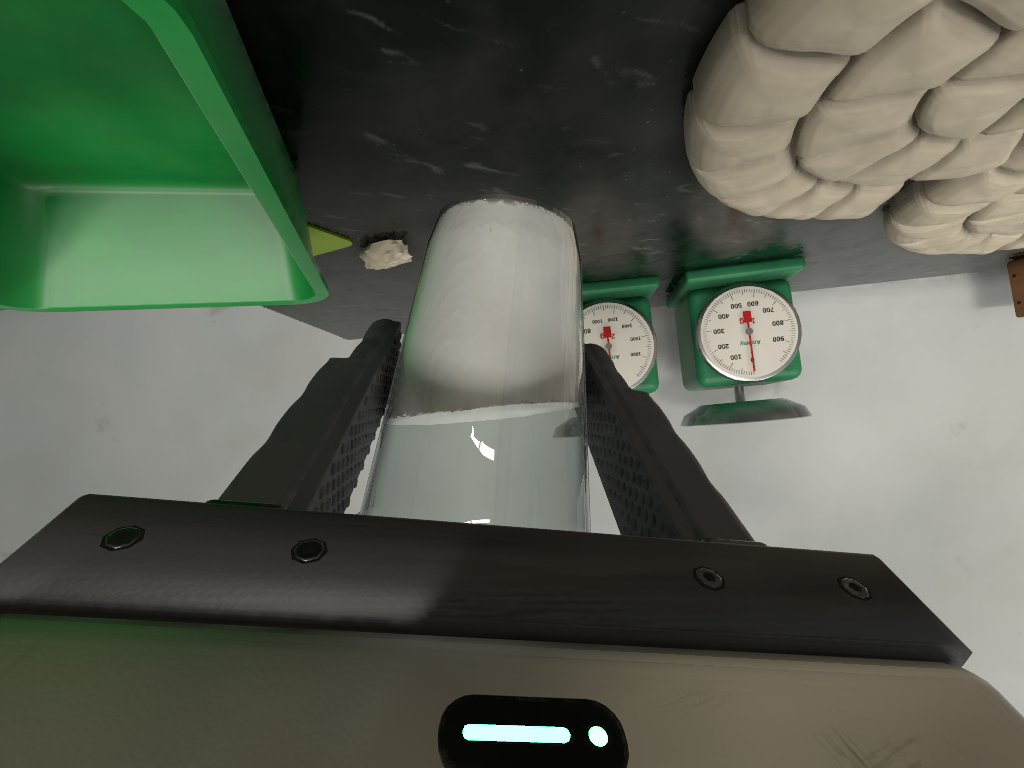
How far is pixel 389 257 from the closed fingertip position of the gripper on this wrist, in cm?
24.8

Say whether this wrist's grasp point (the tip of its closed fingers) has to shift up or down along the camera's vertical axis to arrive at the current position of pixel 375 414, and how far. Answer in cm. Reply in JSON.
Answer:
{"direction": "down", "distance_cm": 2.0}

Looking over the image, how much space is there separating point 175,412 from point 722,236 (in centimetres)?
92.8

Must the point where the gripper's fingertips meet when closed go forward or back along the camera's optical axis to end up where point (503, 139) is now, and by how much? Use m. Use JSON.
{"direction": "forward", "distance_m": 0.080}

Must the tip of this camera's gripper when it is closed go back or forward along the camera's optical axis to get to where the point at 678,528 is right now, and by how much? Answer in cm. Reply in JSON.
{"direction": "back", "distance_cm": 10.5}

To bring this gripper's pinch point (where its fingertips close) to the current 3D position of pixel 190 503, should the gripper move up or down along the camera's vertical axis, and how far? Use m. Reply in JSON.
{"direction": "down", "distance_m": 0.028}

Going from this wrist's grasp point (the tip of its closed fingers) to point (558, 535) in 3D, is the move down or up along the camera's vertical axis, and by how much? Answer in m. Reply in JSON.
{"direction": "down", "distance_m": 0.035}

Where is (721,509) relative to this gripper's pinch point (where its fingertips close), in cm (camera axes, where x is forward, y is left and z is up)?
(-9.8, -5.6, -3.8)

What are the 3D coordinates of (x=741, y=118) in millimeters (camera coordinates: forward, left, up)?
(234, -109, 126)

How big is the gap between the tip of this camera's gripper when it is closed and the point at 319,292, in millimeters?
149

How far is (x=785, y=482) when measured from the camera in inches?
30.96

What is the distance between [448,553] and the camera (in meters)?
0.07

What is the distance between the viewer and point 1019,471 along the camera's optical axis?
75.7 cm

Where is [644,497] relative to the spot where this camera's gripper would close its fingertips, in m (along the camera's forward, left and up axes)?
(-0.087, -0.042, -0.038)

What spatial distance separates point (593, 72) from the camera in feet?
0.78

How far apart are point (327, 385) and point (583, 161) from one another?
253mm

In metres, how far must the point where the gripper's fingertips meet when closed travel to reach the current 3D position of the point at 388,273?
0.34

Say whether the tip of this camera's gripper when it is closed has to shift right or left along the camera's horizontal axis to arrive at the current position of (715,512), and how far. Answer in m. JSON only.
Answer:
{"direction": "right", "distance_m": 0.055}

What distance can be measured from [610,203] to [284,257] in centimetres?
24.1

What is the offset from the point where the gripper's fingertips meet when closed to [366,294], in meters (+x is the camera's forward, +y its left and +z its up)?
(0.365, 0.159, 0.093)
